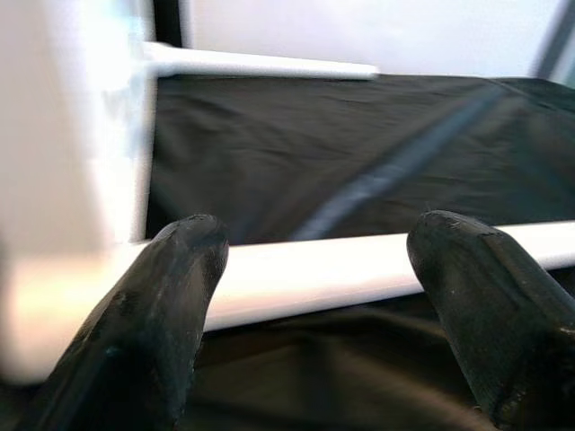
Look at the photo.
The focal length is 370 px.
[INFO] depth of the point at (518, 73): 888 millimetres.
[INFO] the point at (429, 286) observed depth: 90 millimetres.
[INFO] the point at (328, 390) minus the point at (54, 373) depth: 95 millimetres.
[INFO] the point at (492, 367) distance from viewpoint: 68 millimetres.
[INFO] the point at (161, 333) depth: 62 millimetres.
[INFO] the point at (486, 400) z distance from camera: 69 millimetres.
